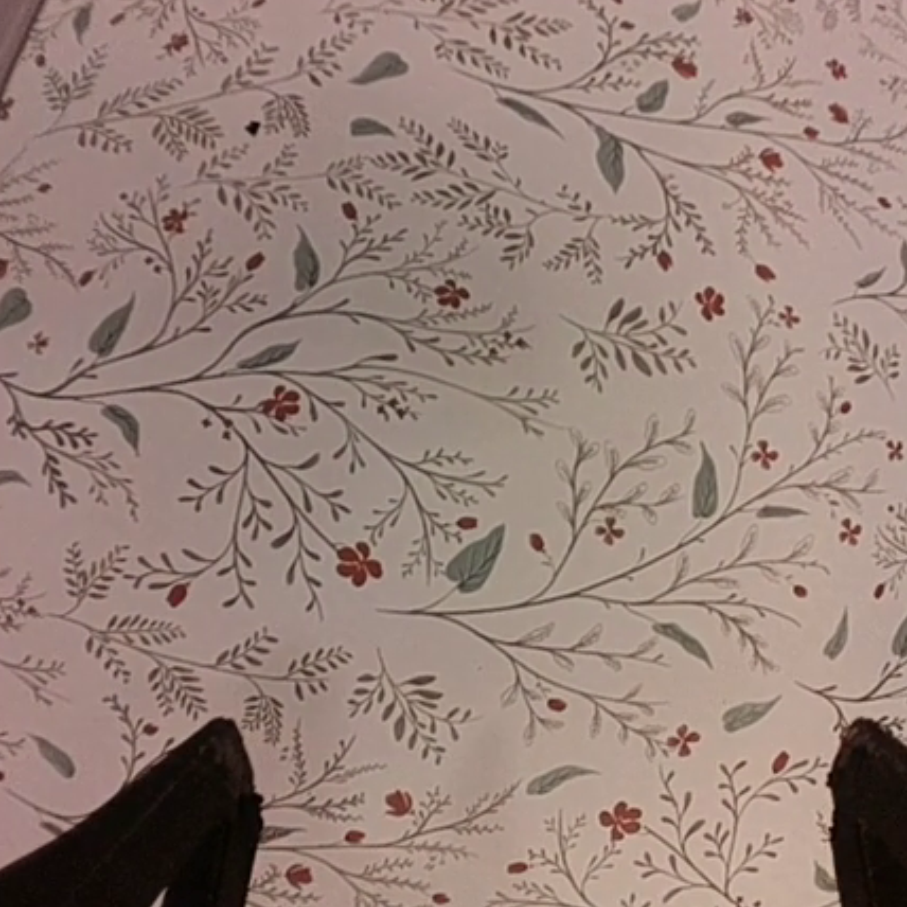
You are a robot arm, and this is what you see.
Distance from the fingertips to the floral cloth at (505, 327): 250mm.
